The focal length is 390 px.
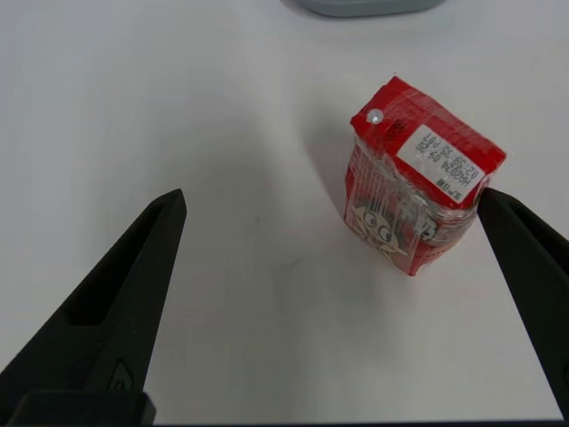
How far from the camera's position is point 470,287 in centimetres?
18.8

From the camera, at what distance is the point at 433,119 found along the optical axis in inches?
5.10

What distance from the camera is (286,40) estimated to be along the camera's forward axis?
264mm

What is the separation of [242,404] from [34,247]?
148mm

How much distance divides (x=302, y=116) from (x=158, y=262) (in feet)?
0.533

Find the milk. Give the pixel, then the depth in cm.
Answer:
(419, 177), 12.5 cm

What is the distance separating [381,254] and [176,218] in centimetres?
11.8

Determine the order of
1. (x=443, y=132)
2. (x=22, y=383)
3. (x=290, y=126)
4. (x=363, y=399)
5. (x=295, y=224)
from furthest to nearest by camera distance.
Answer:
(x=290, y=126)
(x=295, y=224)
(x=363, y=399)
(x=443, y=132)
(x=22, y=383)

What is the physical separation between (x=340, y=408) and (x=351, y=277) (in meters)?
0.061

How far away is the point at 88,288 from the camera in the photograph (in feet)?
0.276

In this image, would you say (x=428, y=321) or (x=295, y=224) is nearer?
(x=428, y=321)

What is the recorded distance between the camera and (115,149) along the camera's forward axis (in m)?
0.247

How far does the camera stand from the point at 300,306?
7.68 inches

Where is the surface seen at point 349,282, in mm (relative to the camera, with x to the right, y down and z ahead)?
(34, 35, 196)

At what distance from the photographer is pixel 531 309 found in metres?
0.092

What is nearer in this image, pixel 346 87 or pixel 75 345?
pixel 75 345

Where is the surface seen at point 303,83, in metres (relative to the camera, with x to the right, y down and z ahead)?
(0.012, -0.083, 0.248)

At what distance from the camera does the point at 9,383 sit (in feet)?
0.212
